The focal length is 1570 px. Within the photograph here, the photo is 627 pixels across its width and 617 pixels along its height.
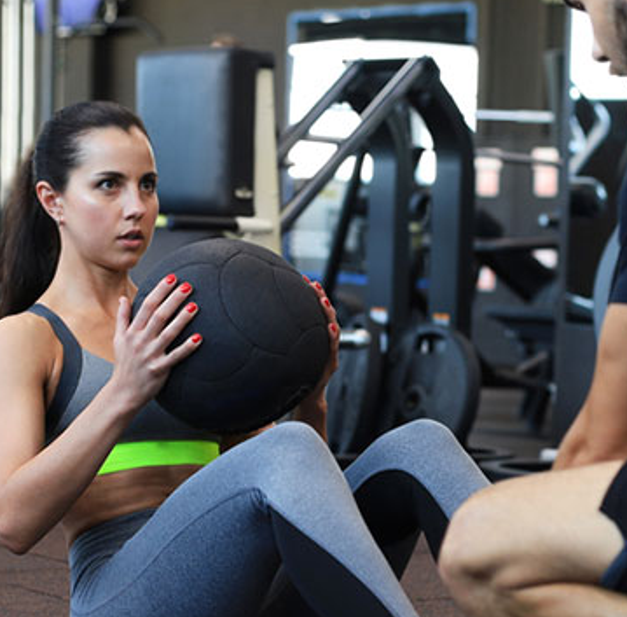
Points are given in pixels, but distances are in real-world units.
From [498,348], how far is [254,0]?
3.81m

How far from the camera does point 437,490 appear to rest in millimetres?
1893

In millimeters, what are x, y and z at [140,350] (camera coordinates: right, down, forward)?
(-205, 50, 1879)

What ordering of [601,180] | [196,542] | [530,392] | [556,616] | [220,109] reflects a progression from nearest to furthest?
[556,616], [196,542], [220,109], [601,180], [530,392]

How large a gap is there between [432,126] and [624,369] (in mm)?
3869

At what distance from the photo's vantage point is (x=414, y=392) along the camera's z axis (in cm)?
508

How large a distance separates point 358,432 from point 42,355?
3.04 meters

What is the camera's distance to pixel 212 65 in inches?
183

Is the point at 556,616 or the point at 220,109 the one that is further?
the point at 220,109

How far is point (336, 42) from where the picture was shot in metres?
11.2

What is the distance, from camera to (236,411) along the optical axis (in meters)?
1.93

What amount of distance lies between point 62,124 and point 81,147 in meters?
0.06

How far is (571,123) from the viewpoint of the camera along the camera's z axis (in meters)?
4.97

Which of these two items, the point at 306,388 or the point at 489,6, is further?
the point at 489,6

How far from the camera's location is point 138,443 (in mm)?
2163

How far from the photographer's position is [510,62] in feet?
34.6

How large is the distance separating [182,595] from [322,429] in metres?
0.44

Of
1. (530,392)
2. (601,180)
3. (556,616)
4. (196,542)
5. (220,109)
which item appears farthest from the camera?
(530,392)

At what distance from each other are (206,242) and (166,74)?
2775mm

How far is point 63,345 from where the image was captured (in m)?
2.14

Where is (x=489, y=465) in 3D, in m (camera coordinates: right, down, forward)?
(0.54, 0.48, 4.74)

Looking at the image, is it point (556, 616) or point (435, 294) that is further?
point (435, 294)

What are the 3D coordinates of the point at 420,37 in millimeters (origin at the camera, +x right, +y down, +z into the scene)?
(751, -1903, 11076)
